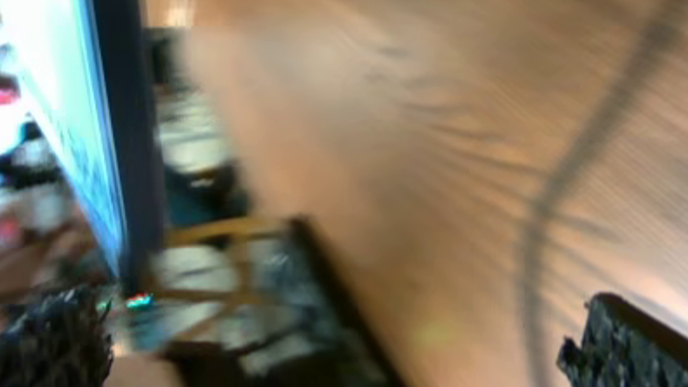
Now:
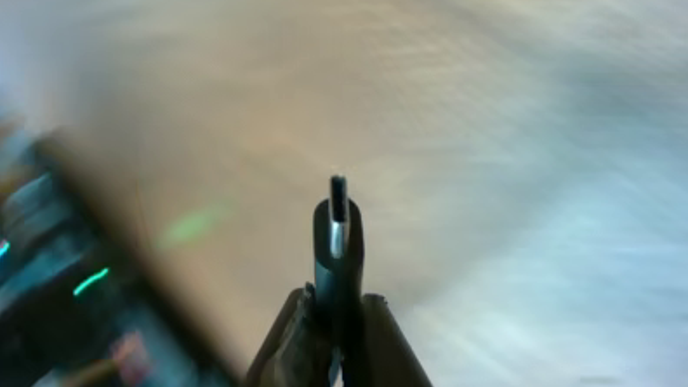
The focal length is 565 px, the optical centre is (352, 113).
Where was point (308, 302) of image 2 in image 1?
on the gripper
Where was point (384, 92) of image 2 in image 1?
out of view
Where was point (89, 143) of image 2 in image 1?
[360, 239]
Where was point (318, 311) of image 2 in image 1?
on the gripper
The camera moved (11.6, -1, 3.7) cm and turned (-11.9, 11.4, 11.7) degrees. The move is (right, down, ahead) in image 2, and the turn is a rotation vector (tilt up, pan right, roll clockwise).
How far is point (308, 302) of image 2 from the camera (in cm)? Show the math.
Match in image 1: it moves with the camera, so can't triangulate
Depth by eye ≈ 8.6 cm
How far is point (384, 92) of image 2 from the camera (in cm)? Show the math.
Match in image 1: out of view, so can't triangulate
Depth by eye ≈ 17.5 cm
